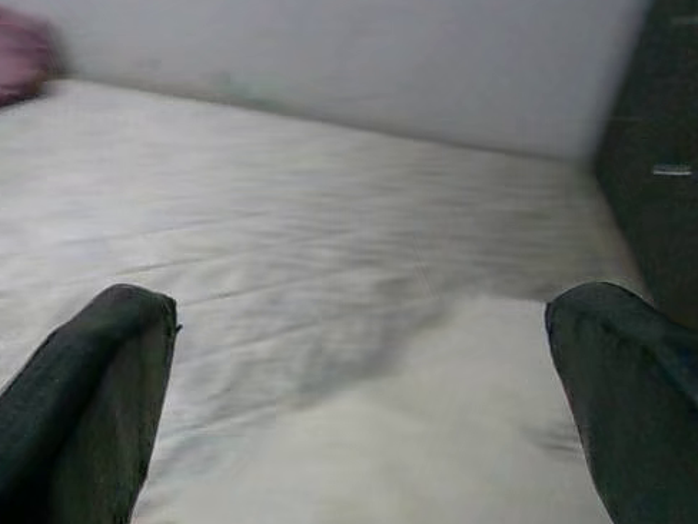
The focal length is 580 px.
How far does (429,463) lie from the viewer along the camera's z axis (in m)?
0.350

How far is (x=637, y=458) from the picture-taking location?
0.257 feet

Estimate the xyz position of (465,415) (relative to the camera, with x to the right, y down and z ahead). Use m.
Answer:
(0.076, 0.101, 0.387)

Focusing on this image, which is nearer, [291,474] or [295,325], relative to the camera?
[291,474]

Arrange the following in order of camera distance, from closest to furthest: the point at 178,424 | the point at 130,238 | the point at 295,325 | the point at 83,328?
the point at 83,328 → the point at 178,424 → the point at 295,325 → the point at 130,238

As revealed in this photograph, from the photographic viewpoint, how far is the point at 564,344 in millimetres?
102

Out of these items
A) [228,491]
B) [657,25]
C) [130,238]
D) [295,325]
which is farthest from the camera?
[657,25]

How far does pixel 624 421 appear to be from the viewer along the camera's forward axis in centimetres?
8.2

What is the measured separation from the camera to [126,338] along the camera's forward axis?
76 mm

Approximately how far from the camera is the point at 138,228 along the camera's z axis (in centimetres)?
83.3

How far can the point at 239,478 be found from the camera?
0.360m

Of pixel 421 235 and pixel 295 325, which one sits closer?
pixel 295 325

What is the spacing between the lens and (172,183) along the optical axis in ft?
3.150

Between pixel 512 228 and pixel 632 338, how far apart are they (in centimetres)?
91.2

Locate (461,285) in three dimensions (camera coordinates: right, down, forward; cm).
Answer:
(15.3, 3.3, 81.0)

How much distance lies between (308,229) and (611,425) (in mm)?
809

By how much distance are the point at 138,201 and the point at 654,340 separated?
0.908 meters

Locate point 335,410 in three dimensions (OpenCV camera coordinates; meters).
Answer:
(-0.010, 0.104, 0.412)

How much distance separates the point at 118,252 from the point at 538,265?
599mm

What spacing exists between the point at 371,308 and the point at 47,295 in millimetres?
392

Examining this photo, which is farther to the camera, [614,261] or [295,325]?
[614,261]

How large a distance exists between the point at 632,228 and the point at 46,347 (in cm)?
96.1

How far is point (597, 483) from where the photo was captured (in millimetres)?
91
